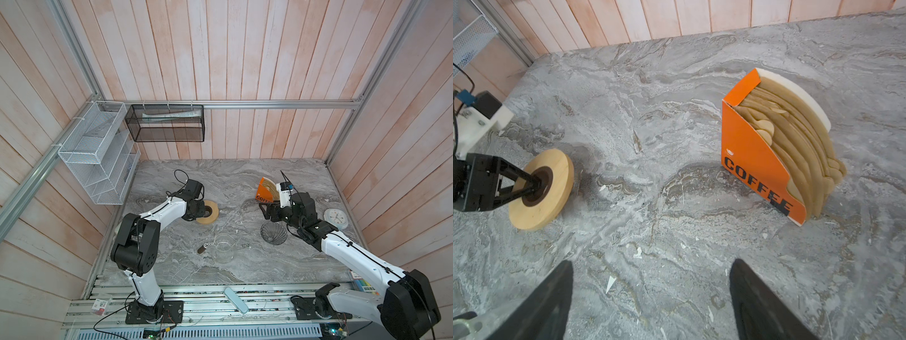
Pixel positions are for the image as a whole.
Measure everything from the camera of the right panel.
Operator check: the orange stand at (755, 161) left or right of TCP? Return JSON. Answer: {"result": "right"}
How far in the gripper's pointing direction does the orange stand at (755, 161) lie beyond the fingertips? (Unit: inches) Return JSON. Answer: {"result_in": 5.2}
